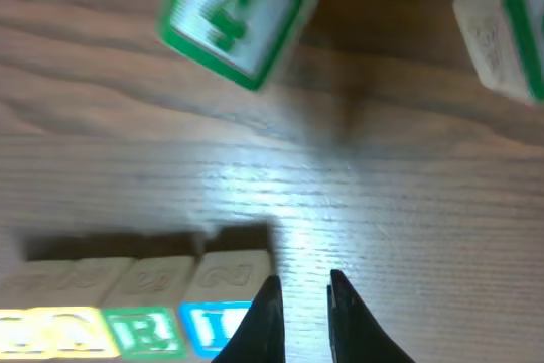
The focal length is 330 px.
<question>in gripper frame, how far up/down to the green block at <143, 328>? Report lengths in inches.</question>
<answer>The up/down move of the end effector in its own frame that lines it up with the green block at <143, 328> is 1.3 in down.</answer>
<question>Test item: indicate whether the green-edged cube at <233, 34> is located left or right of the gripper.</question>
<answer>From what I can see, left.</answer>
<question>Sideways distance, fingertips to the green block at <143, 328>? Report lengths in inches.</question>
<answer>For the green block at <143, 328>: 2.3 in to the left.</answer>
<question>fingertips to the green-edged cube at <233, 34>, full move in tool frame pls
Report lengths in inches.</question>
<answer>Measured from the fingertips in gripper coordinates, the green-edged cube at <233, 34> lies 0.6 in to the left, 2.8 in up and 0.6 in forward.</answer>
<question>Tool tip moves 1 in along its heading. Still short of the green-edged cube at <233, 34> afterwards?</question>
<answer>no</answer>
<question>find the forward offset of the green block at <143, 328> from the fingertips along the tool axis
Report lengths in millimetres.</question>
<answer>18 mm along the approach axis.</answer>
